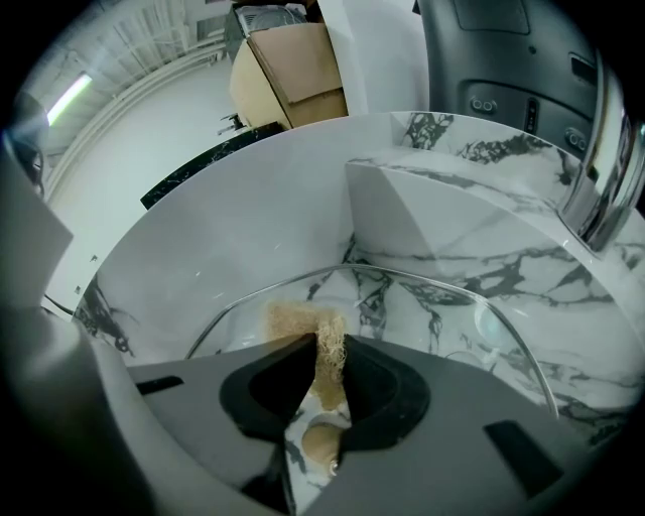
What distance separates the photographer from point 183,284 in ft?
0.325

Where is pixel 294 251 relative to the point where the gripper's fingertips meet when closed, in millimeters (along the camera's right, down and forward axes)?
(-24, -61, 49)

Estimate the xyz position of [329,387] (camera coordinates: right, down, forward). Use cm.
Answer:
(0.3, 9.8, 9.6)

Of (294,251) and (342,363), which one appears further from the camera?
(294,251)

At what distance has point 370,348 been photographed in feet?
0.261

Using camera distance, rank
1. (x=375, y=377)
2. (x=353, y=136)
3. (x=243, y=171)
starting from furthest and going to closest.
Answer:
(x=353, y=136)
(x=243, y=171)
(x=375, y=377)

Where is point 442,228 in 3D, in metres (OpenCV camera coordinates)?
(0.084, -0.022, 0.091)

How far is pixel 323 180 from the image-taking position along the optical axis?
0.426 ft

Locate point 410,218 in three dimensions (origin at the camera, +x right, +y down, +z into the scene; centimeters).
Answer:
(6.9, -3.3, 11.1)

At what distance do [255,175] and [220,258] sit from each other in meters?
0.071

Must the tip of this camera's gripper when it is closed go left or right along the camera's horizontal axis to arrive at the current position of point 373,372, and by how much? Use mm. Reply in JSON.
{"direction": "right", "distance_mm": 32}

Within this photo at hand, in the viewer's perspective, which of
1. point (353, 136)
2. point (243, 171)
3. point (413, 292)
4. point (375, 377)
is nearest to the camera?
point (375, 377)

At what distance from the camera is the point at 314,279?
0.201 metres

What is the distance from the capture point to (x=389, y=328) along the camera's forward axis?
0.145 metres

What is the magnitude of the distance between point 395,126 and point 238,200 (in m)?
0.180

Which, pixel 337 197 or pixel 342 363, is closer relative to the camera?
pixel 342 363

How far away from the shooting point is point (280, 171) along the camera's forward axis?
10.4cm

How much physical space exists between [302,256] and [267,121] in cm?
60.3

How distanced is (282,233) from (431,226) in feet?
0.405

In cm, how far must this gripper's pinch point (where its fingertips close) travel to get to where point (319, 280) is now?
10.0

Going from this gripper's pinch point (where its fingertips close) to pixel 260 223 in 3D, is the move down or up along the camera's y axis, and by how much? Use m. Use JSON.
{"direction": "up", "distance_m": 0.083}

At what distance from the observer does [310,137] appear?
0.330ft

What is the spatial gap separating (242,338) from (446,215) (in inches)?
9.30

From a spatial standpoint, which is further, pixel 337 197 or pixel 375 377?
pixel 337 197

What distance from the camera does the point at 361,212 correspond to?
0.159 meters

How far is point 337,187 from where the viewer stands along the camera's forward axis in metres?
0.143

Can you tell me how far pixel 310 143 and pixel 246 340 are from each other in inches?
8.54
